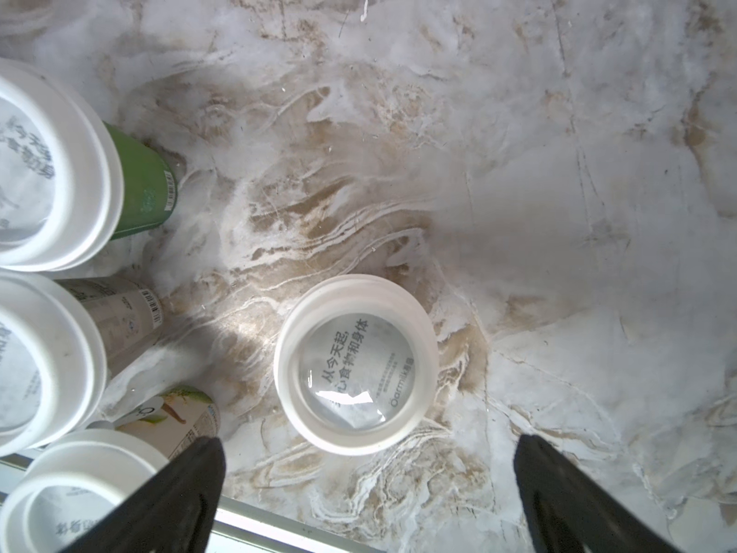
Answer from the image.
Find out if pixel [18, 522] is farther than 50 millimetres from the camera yes
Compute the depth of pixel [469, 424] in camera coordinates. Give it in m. It's roughly 0.217 metres from the lens.
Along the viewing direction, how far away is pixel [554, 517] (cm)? About 8.0 centimetres from the camera.
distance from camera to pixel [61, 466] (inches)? Around 5.0 inches.
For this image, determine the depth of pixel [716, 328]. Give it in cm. Somewhere near 21.2 centimetres.
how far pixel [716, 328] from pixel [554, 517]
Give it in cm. Around 23.5 centimetres.
